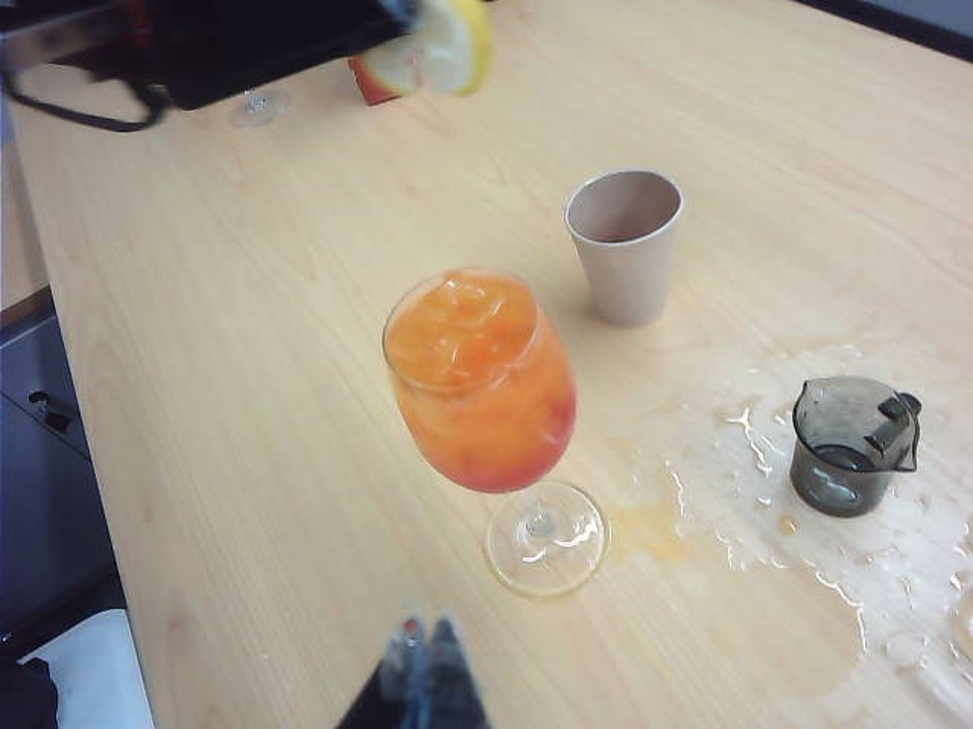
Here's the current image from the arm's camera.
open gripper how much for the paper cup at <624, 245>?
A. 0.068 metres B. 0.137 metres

A. 0.068 metres

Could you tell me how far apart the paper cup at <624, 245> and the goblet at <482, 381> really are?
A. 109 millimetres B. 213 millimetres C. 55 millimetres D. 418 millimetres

B. 213 millimetres

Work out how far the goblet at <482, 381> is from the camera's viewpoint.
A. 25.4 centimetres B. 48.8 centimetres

A. 25.4 centimetres

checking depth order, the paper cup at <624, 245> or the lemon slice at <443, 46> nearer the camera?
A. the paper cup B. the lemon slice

B. the lemon slice

